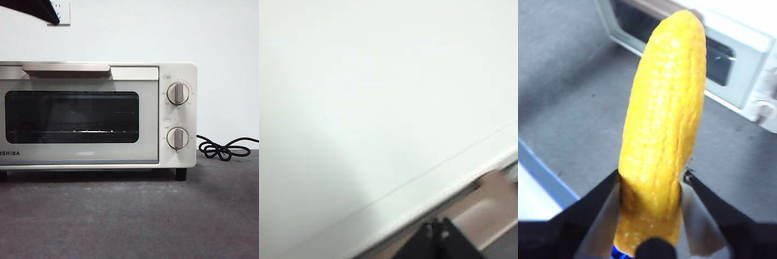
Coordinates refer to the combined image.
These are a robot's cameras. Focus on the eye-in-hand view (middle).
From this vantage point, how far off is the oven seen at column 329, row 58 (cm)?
22.9 cm

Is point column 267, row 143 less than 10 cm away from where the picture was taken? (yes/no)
No

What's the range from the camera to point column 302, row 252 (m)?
0.185 m

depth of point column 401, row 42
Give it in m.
0.244 m

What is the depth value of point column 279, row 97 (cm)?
21.3 cm

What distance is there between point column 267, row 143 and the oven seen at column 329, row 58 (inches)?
2.0 in

